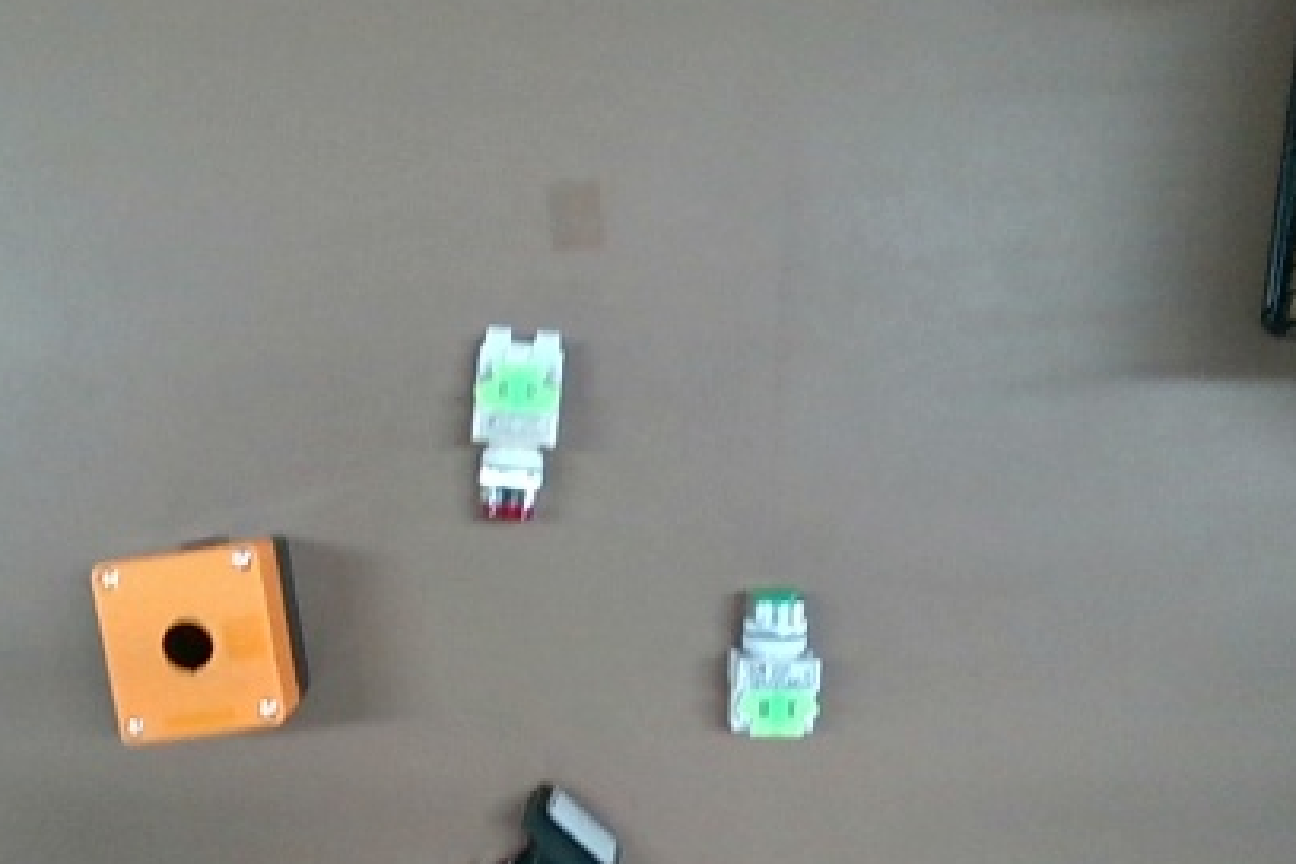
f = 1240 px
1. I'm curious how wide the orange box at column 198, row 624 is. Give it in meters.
Around 0.08 meters
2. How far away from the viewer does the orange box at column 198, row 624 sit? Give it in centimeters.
Around 51 centimeters
